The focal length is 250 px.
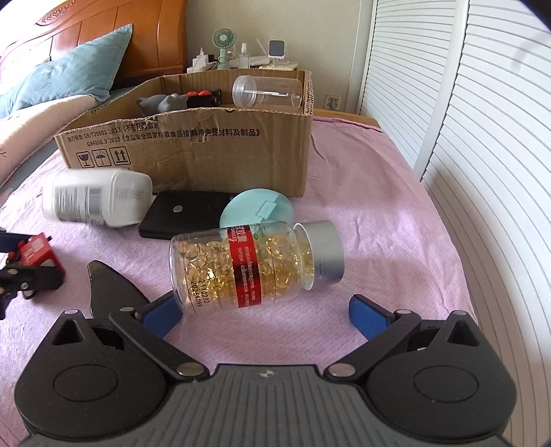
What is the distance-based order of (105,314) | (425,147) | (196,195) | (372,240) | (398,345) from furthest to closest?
(425,147) > (196,195) > (372,240) > (105,314) > (398,345)

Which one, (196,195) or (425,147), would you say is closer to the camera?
(196,195)

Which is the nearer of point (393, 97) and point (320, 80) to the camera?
point (393, 97)

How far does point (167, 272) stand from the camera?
16.3 centimetres

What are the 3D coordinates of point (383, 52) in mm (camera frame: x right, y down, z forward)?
(470, -736, 756)

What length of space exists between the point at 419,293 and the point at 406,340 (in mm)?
100

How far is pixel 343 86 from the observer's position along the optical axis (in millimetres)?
1097

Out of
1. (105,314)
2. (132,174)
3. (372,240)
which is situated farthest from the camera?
(372,240)

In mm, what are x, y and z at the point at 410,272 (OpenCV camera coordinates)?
(104, 27, 163)

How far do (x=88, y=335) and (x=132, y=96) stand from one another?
35.1 cm

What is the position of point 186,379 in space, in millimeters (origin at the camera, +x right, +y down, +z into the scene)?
(-19, 35, 53)

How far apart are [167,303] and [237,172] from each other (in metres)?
0.119

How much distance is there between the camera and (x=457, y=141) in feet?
1.228

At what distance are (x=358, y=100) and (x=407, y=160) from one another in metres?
0.645

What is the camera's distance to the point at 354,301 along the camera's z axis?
0.433 feet

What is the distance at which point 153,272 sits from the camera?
16.3 centimetres

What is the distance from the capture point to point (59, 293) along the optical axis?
14.3 cm

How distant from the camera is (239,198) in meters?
0.192

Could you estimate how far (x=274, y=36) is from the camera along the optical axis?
938 millimetres

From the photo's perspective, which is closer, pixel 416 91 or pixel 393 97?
pixel 416 91

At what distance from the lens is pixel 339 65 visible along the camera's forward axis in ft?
3.341

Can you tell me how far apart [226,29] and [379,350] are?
1.180 metres

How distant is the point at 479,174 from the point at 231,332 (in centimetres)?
45.5
